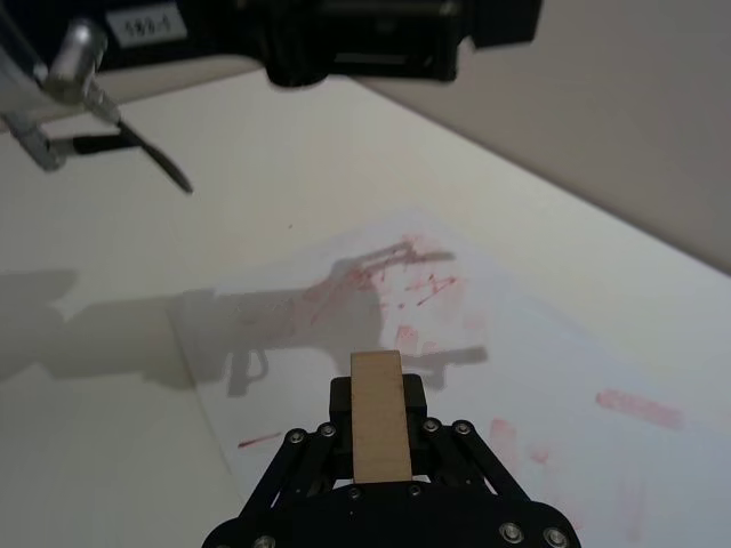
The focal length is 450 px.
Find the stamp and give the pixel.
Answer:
(377,420)

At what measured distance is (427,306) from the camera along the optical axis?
30.8 cm

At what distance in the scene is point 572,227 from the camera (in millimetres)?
351

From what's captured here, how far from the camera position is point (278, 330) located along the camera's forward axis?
308mm

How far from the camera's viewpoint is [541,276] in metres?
0.316

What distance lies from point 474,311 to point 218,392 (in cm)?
17.3

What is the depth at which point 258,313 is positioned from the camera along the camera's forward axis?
0.321 meters

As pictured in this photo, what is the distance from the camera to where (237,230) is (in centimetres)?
39.2

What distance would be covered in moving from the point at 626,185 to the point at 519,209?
0.079m

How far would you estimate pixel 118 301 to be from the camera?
1.143 feet

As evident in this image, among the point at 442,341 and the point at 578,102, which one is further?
the point at 578,102

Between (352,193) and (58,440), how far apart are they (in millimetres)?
283

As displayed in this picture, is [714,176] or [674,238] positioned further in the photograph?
[674,238]

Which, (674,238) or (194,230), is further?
(194,230)

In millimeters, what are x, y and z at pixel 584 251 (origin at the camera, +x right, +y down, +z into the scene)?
(164, -17, 332)

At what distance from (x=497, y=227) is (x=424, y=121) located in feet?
0.648

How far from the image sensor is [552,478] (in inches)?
8.66

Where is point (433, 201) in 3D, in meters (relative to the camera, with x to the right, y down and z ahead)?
(0.061, -0.063, 0.392)
